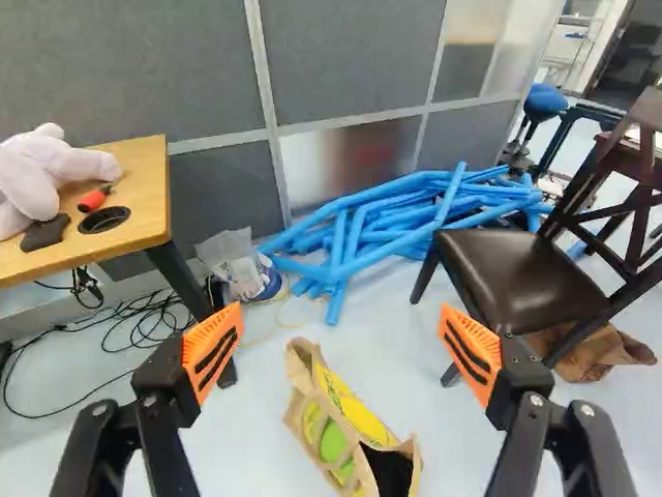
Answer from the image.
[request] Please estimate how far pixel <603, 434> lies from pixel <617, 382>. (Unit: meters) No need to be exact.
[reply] 1.38
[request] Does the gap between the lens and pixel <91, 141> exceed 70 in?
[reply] no
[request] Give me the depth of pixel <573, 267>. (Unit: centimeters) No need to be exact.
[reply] 79
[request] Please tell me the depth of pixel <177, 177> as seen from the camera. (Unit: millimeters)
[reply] 936
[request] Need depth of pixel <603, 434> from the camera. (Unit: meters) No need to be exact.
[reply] 0.09
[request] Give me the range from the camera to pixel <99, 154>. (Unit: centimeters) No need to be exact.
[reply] 55
